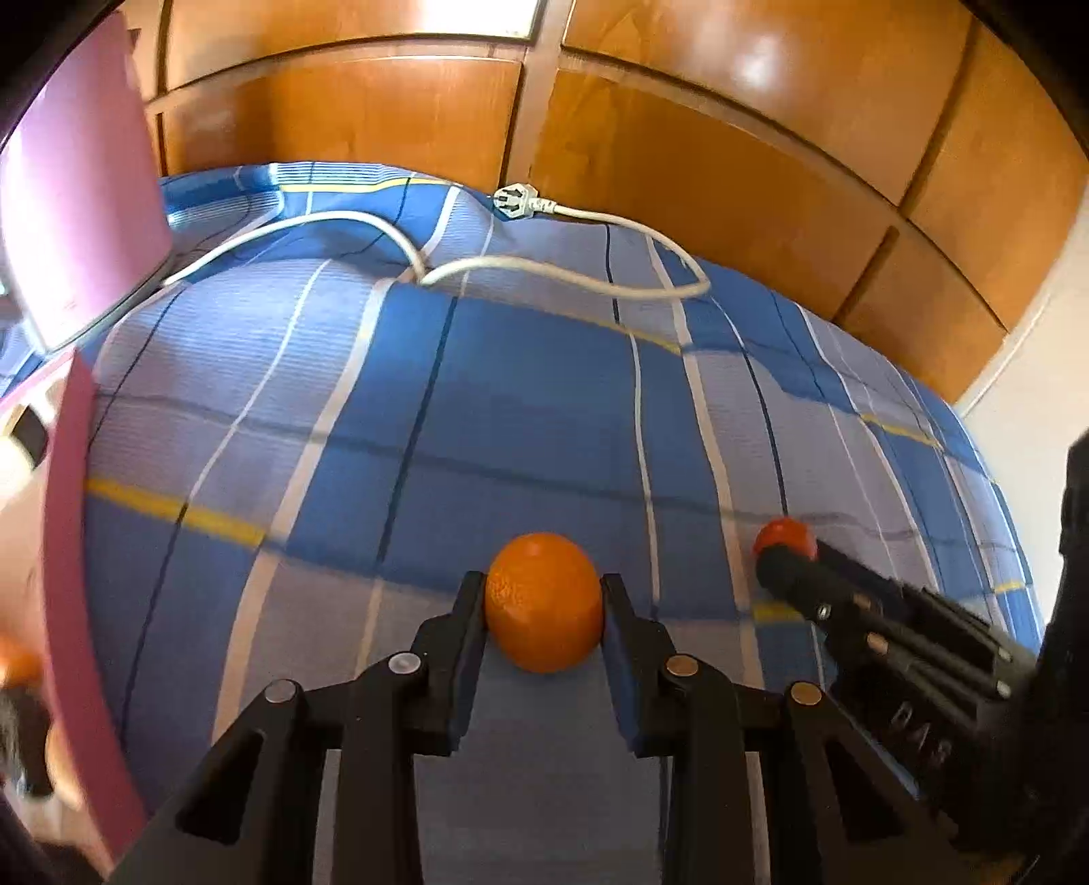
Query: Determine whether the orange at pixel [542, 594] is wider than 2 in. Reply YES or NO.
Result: NO
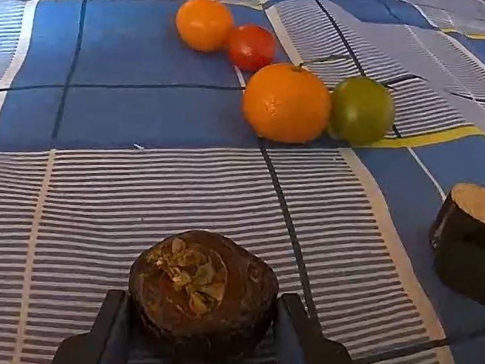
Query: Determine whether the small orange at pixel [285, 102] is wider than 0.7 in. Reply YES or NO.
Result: YES
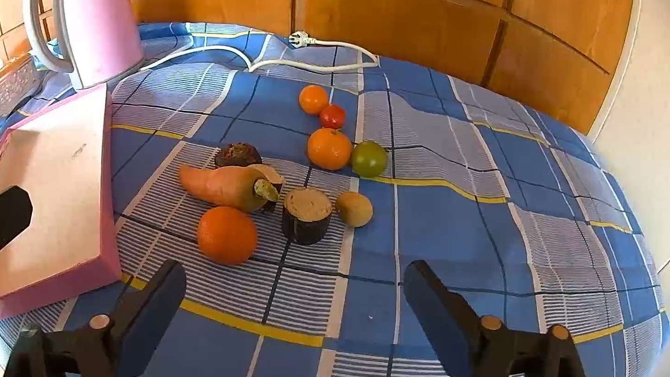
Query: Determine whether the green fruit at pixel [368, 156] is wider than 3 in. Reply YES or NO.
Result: NO
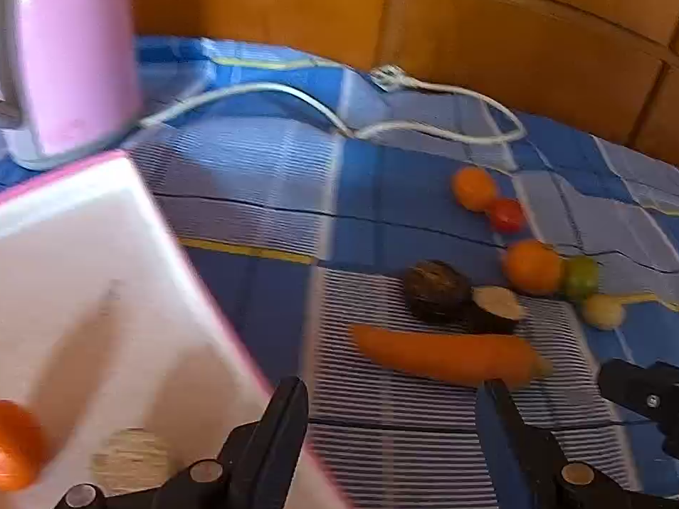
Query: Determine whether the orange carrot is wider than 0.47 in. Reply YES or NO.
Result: YES
